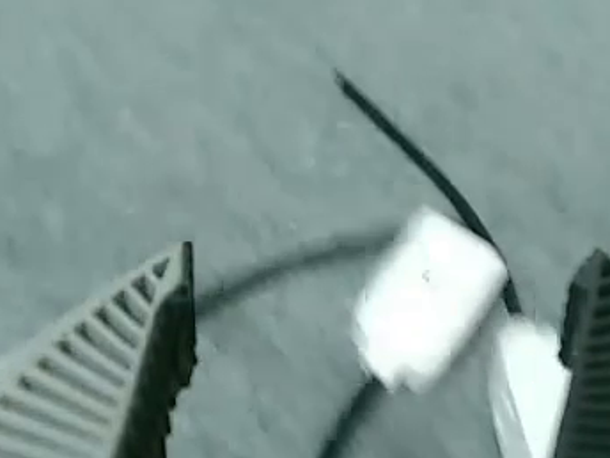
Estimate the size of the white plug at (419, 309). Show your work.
Physical size: about 5.5 cm
Opposite edges: (375, 375), (471, 234)
Size in pixels = sqrt((471 - 375)^2 + (375 - 234)^2) = 171 px
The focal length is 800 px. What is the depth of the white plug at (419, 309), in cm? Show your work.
Distance = focal length * physical size / size in pixels = 800 * 5.5 / 171 = 25.7 cm
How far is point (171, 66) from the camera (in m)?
0.303
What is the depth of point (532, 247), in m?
0.273
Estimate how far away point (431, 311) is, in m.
0.243
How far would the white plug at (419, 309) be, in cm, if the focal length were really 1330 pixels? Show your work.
Distance = focal length * physical size / size in pixels = 1330 * 5.5 / 171 = 42.8 cm
